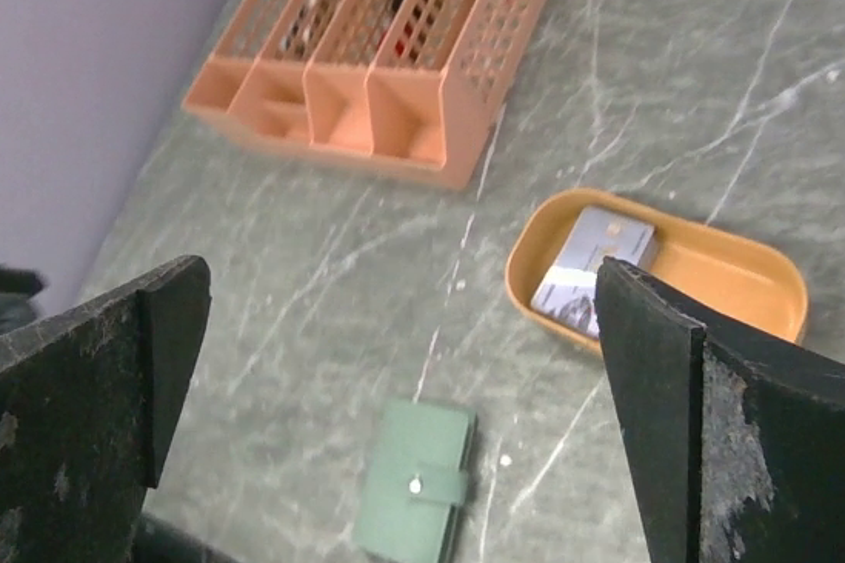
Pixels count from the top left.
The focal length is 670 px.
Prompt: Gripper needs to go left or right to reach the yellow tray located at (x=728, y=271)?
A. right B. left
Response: A

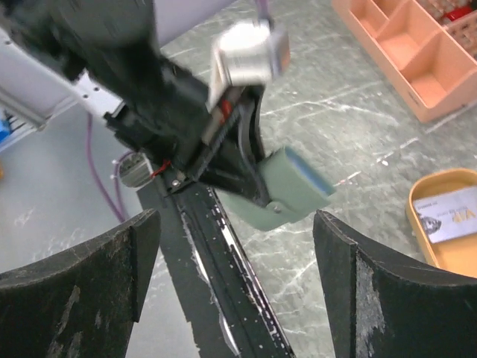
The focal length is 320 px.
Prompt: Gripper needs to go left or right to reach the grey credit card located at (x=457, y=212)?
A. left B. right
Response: B

